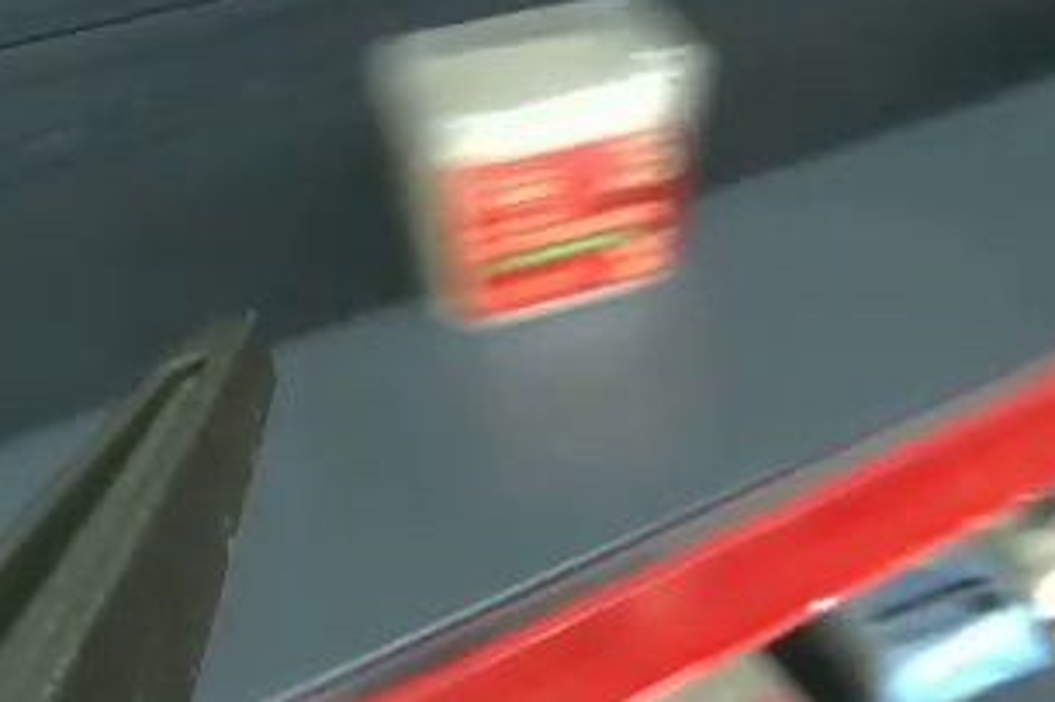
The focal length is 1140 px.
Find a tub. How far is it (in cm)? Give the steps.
Pixel: (544, 160)
Edge pixels: (527, 11), (590, 302)
Apparent span = √((590 − 527)² + (302 − 11)²) = 298 px
Physical span ≈ 10.0 cm
Distance from the camera = focal length × physical span ÷ apparent span = 1140 × 10.0 ÷ 298 = 38.3 cm
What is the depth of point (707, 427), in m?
0.362
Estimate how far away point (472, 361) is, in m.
0.386
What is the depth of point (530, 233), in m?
0.373
